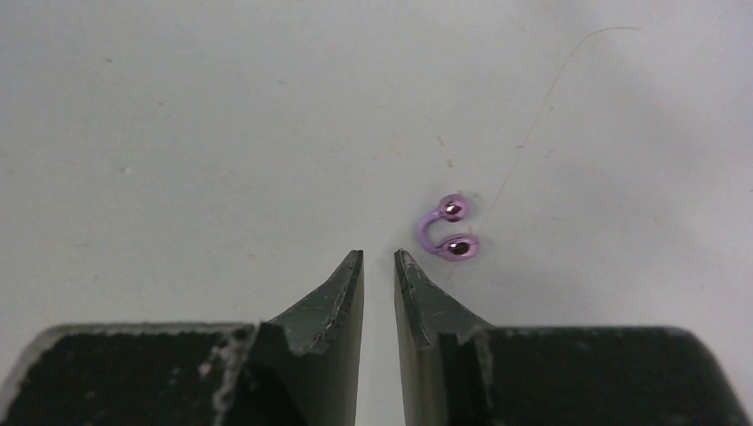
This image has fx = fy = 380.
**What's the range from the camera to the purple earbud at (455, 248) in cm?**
18.0 cm.

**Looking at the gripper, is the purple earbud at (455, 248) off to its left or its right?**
Right.

